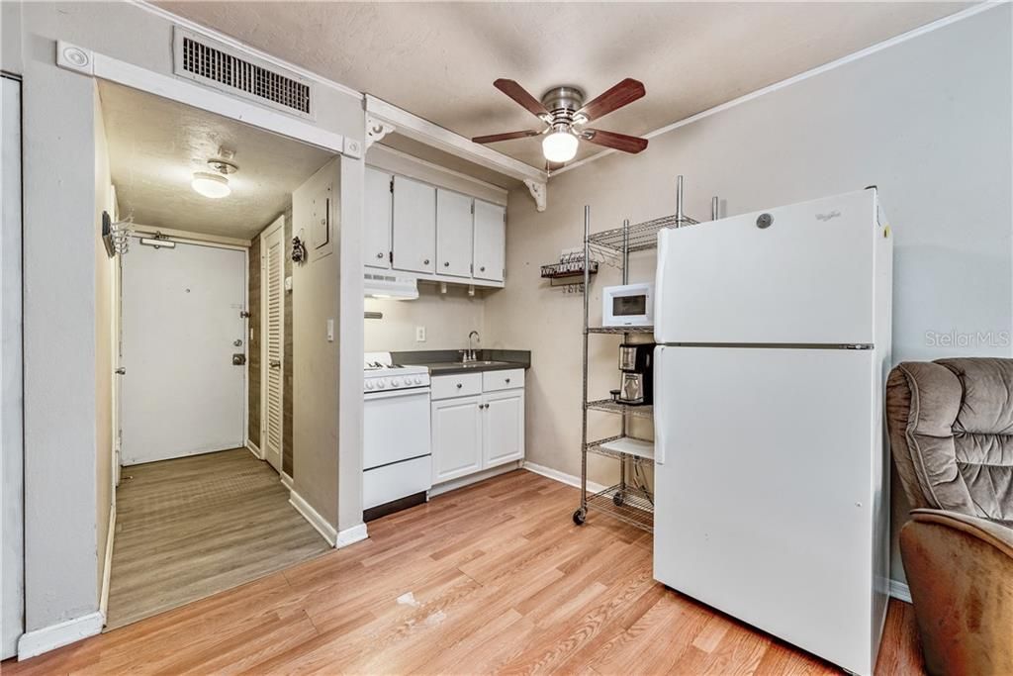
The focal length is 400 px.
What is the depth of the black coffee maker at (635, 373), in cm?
246.3
